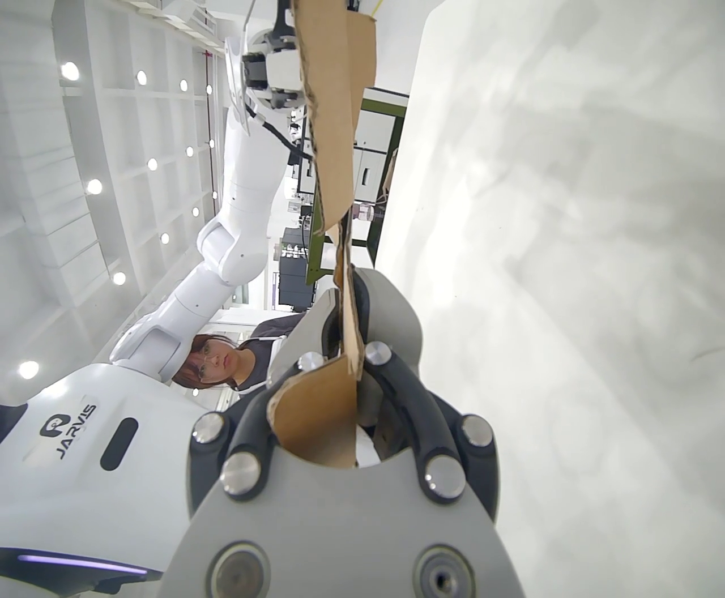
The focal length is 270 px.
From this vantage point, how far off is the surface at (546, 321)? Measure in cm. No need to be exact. It's roughly 23 centimeters from the lens.
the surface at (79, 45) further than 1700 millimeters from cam yes
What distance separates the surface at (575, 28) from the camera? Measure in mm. The depth is 203 millimeters.
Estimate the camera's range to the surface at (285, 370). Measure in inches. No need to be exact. 4 inches from the camera.
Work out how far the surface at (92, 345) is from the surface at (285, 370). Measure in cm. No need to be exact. About 562 centimeters, straight-line.
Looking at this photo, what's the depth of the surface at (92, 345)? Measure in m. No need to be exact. The depth is 3.91 meters.
